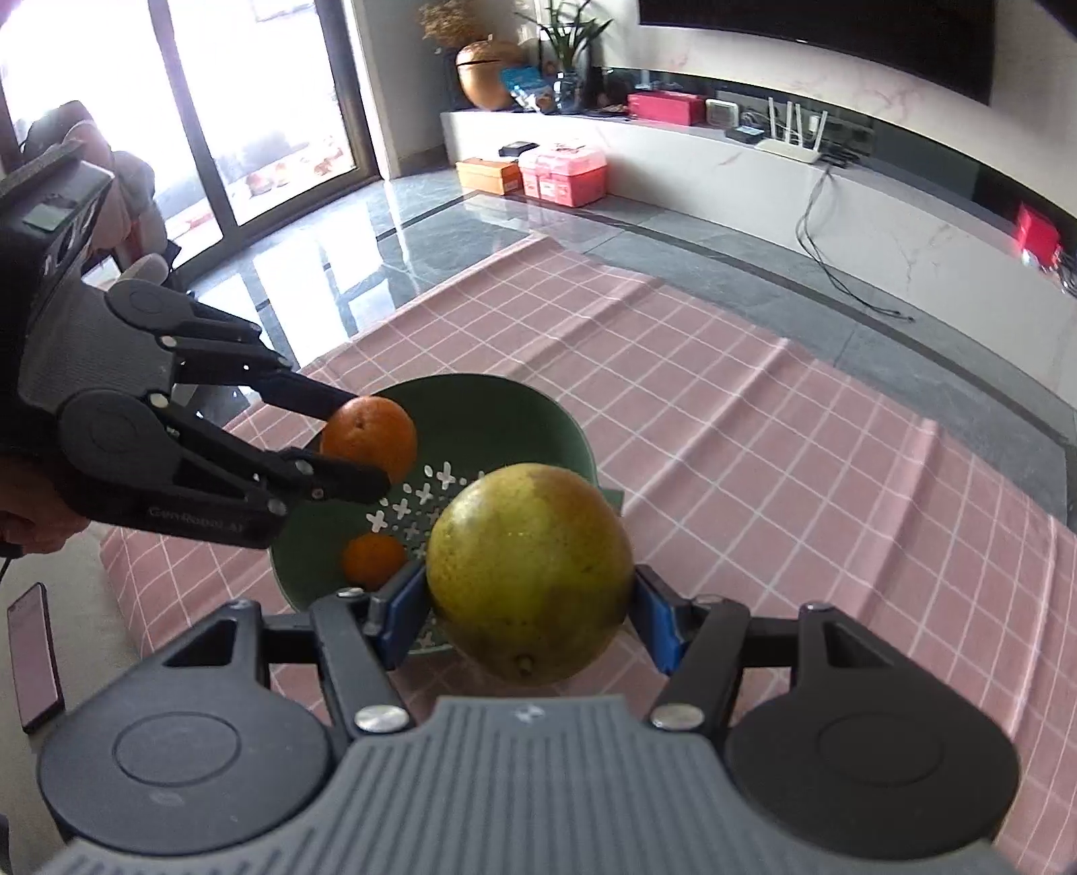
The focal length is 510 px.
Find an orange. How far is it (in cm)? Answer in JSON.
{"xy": [371, 429], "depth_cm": 22.0}
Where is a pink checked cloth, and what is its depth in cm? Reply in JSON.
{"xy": [775, 484], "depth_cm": 35.2}
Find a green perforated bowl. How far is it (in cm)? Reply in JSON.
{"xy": [476, 423], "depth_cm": 36.1}
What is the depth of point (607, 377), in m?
0.449
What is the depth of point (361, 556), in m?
0.305
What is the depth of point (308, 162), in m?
2.073
